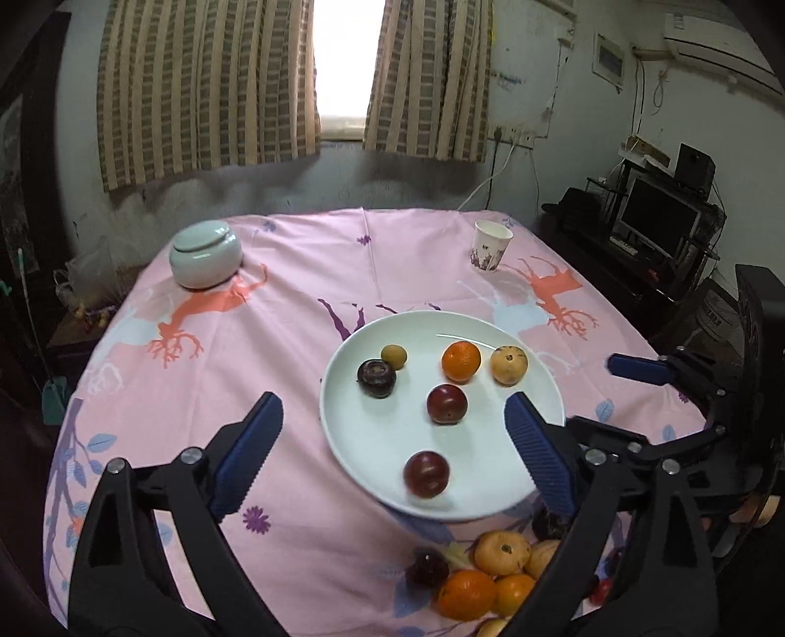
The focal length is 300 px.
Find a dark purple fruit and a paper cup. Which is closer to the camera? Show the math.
Dark purple fruit: at (377, 378), depth ≈ 30.3 cm
Paper cup: at (491, 245), depth ≈ 49.6 cm
Compare the depths: 30.3 < 49.6
Answer: dark purple fruit
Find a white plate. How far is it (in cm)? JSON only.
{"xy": [388, 441], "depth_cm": 26.9}
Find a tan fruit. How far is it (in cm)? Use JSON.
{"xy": [509, 364], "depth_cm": 31.9}
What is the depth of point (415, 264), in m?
0.539
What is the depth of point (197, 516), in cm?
4.5
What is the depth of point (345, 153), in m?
1.011
